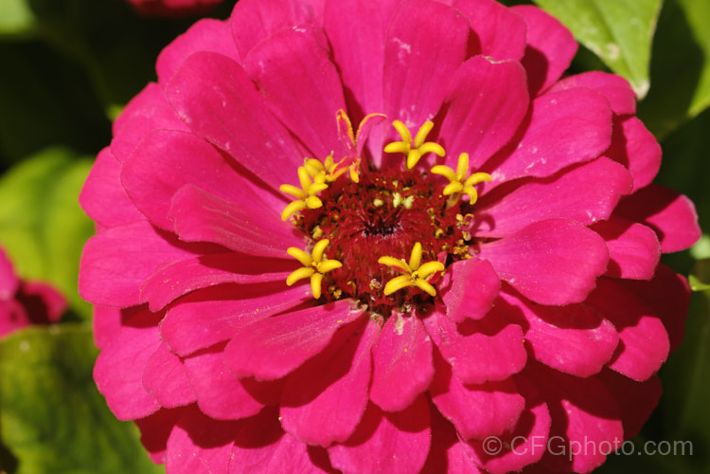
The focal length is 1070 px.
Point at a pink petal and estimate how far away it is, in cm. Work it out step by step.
Position in the image: (184, 170)
Endpoints: (125, 162), (275, 211)
Size in the image = √((275 - 125)² + (211 - 162)²) = 158 px
Actual size ≈ 1.8 cm
Distance from the camera = focal length · actual size / size in the image = 1070 · 1.8 / 158 = 12.2 cm
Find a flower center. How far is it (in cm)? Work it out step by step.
Position in the image: (381, 226)
Endpoints: (291, 254), (489, 178)
Size in the image = √((489 - 291)² + (254 - 178)²) = 212 px
Actual size ≈ 2.7 cm
Distance from the camera = focal length · actual size / size in the image = 1070 · 2.7 / 212 = 13.6 cm
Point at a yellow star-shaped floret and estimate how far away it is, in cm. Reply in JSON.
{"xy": [412, 272], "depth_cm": 12.8}
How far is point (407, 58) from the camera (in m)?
0.128
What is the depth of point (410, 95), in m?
0.132
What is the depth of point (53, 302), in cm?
16.4
